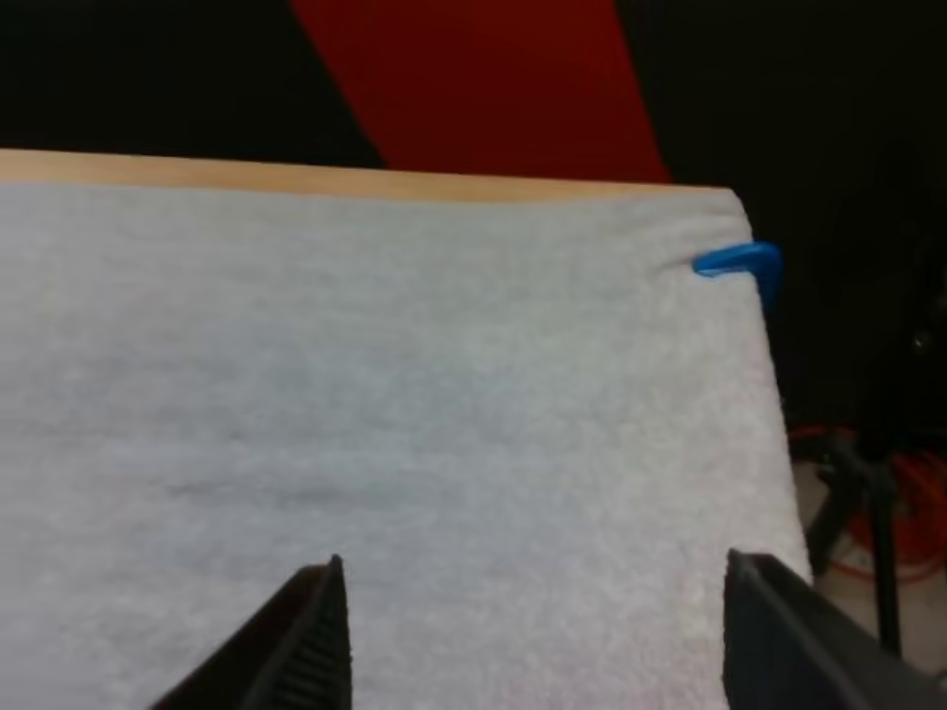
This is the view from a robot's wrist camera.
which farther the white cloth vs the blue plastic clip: The blue plastic clip.
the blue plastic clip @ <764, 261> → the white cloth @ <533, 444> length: 8.0 inches.
